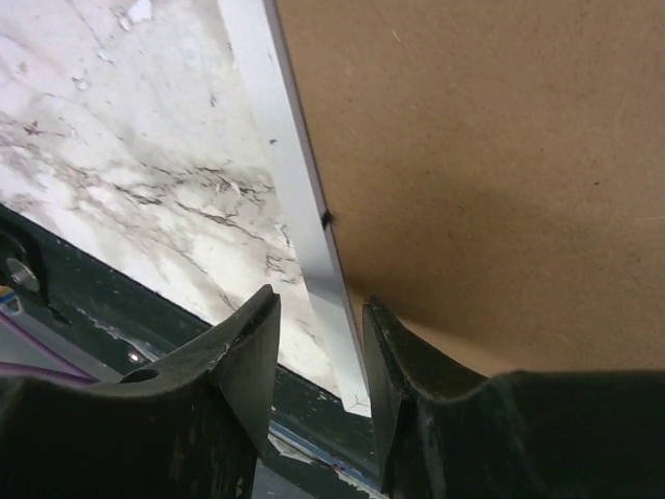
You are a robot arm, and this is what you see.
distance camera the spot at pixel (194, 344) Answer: 9.8 centimeters
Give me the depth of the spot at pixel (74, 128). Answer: 19.5 centimeters
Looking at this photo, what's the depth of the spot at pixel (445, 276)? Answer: 13.4 centimeters
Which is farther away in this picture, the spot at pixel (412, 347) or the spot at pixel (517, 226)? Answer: The spot at pixel (517, 226)
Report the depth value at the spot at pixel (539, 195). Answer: 10.8 centimeters
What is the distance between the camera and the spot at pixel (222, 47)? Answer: 13.7 centimeters
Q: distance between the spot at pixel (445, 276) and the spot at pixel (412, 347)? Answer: 4.5 centimeters
